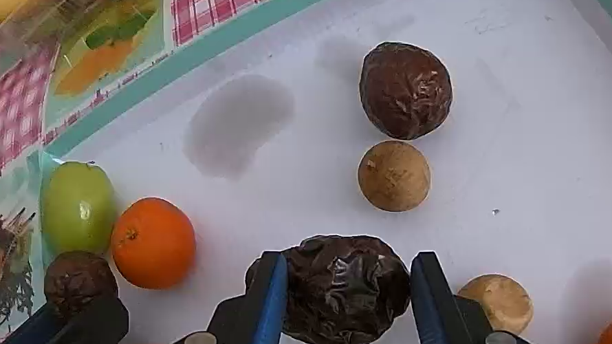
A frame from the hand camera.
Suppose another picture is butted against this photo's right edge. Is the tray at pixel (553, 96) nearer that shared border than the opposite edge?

yes

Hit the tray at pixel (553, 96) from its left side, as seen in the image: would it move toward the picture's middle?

no

